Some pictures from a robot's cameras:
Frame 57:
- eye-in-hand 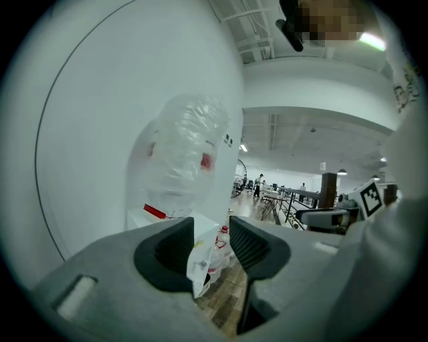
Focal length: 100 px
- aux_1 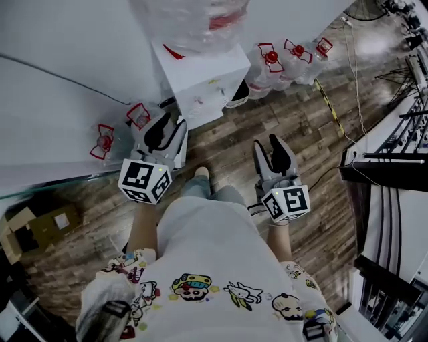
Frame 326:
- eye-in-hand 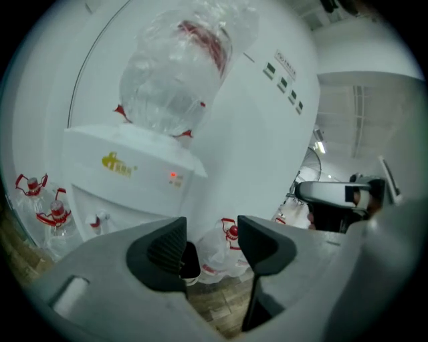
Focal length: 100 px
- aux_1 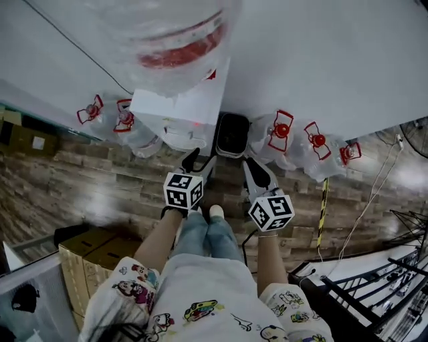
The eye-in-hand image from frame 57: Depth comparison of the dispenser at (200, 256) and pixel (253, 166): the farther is pixel (253, 166).
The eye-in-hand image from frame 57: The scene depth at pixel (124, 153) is 30.5 cm.
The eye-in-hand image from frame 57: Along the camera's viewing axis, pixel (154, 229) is 7.7 cm out.
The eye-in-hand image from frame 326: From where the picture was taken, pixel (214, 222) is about 64.5 cm away.
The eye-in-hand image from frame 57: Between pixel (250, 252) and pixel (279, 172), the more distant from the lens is pixel (279, 172).
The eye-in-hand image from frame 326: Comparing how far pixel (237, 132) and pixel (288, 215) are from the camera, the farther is pixel (288, 215).
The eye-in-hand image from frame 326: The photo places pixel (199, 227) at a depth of 61.4 cm.
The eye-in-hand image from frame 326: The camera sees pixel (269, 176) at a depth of 68.4 cm.
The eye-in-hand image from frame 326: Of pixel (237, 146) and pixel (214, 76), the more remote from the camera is pixel (237, 146).
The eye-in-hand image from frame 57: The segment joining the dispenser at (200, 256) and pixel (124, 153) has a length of 49.1 cm.
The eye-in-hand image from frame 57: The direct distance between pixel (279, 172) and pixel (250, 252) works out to 578.0 cm.
